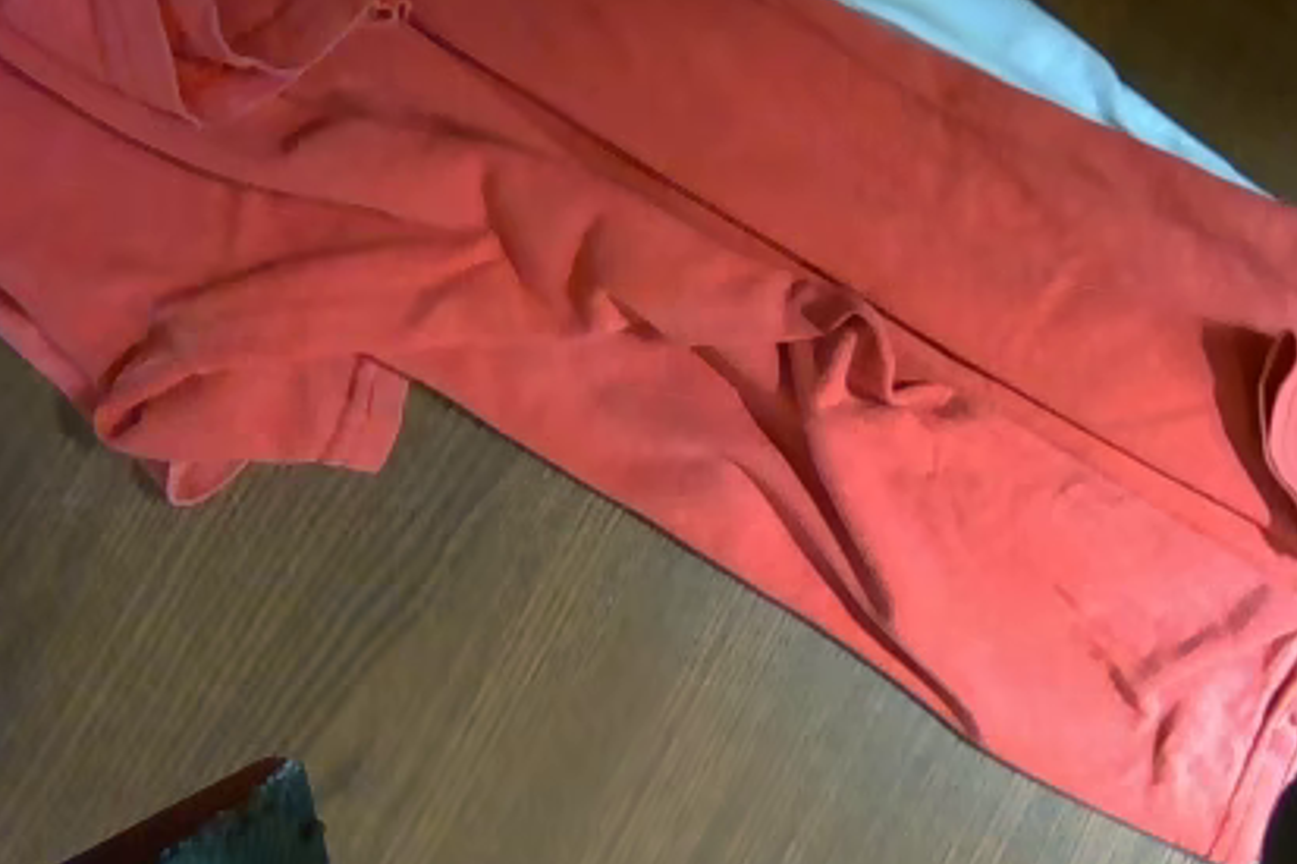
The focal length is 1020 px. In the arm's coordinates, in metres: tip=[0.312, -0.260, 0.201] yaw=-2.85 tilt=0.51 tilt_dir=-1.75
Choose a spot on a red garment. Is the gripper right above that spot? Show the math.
Red garment: pixel (315, 142)
Going straight down, the gripper lands at: (618, 571)
Error right in the picture ≈ -0.083 m
Error up in the picture ≈ 0.118 m
Picture right, in the arm's axes = (cos(yaw), sin(yaw)) = (cos(-2.85), sin(-2.85)) = (-0.958, -0.287)
Picture up, in the arm's axes = (-sin(yaw), cos(yaw)) = (0.287, -0.958)
Move = error right * picture right + error up * picture up = -0.083 * (-0.958, -0.287) + 0.118 * (0.287, -0.958) = (0.113, -0.089) m
Goal = tip + move = (0.312, -0.260) + (0.113, -0.089) = (0.425, -0.349) m
Length of the move = sqrt(0.113^2 + (-0.089)^2) = 0.144 m
Lined up (within 0.02 m)? 0.144 >= 0.02, so no
